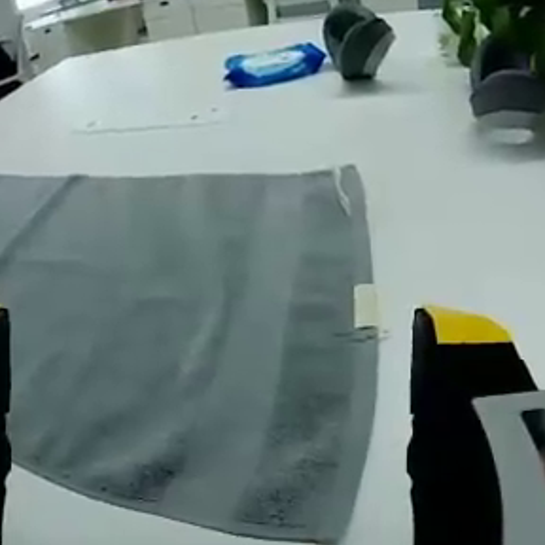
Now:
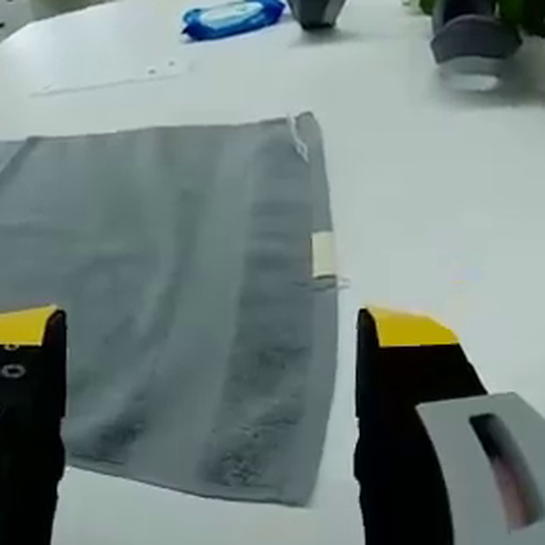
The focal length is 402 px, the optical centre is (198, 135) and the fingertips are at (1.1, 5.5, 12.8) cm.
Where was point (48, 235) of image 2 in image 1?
[90, 275]
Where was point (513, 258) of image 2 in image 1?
[544, 308]
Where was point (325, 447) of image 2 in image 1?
[360, 490]
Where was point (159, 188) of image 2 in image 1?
[204, 235]
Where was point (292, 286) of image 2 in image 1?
[334, 337]
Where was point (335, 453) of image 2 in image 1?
[370, 493]
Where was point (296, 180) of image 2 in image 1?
[338, 233]
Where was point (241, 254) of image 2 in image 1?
[284, 304]
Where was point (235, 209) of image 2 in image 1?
[278, 259]
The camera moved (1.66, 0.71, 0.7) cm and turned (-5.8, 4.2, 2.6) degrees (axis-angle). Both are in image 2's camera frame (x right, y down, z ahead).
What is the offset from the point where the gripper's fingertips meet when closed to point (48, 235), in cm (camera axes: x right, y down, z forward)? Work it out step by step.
In image 1: (90, 275)
Lens distortion: too large to triangulate
Depth ≈ 32.9 cm
Right of the camera ≈ -13.3 cm
Down from the camera ≈ 8.8 cm
From the fingertips = (right, down, depth) - fingertips = (-13.3, 8.8, 32.9) - (1.1, 5.5, 12.8) = (-14.4, 3.3, 20.1) cm
Would closing now pinch that exact spot? no
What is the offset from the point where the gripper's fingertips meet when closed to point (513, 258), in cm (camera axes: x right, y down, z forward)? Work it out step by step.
In image 1: (544, 308)
Lens distortion: too large to triangulate
Depth ≈ 19.9 cm
Right of the camera ≈ 21.2 cm
Down from the camera ≈ 8.3 cm
From the fingertips = (right, down, depth) - fingertips = (21.2, 8.3, 19.9) - (1.1, 5.5, 12.8) = (20.1, 2.8, 7.1) cm
Would closing now pinch that exact spot? no
